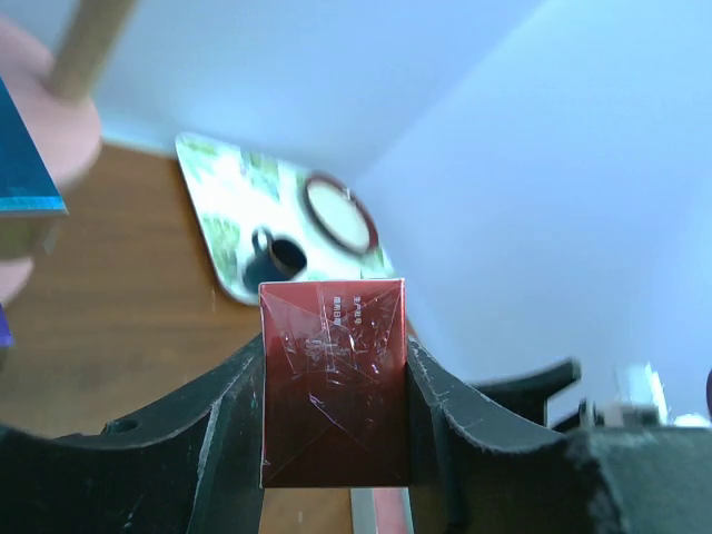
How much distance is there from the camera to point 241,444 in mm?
98

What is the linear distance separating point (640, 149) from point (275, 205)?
0.631 meters

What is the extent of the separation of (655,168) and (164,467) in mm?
847

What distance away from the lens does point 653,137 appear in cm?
70.8

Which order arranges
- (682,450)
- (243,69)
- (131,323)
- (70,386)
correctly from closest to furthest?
(682,450)
(70,386)
(131,323)
(243,69)

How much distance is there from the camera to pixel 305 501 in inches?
19.58

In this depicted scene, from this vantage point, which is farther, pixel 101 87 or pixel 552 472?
pixel 101 87

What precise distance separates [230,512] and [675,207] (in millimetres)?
815

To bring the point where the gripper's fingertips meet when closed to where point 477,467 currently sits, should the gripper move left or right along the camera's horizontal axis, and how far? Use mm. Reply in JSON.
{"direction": "right", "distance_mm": 23}

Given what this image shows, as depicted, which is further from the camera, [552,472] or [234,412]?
[234,412]

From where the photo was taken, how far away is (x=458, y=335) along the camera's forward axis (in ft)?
2.963

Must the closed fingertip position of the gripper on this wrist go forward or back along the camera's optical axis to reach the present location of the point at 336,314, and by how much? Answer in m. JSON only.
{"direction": "back", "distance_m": 0.024}

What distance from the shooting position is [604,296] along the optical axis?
0.748 meters

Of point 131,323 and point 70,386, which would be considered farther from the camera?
point 131,323

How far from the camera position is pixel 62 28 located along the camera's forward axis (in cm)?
48.9

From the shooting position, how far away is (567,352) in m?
0.780

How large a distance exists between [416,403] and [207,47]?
633 millimetres

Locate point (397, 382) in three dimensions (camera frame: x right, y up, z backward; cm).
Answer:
(1.0, -3.1, -12.1)

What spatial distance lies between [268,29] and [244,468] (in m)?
0.651

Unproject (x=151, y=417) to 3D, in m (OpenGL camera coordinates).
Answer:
(-0.038, -0.026, -0.077)

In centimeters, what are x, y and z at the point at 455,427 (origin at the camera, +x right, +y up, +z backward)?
(1.5, -2.5, -7.0)

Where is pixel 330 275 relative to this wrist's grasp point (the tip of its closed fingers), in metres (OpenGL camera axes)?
(-0.049, 0.016, -0.630)

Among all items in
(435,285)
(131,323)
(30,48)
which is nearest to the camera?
(30,48)

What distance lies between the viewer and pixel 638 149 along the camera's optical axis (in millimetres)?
721

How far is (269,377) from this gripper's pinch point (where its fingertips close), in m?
0.031

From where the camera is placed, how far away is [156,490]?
0.185 feet

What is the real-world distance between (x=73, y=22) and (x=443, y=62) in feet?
2.299
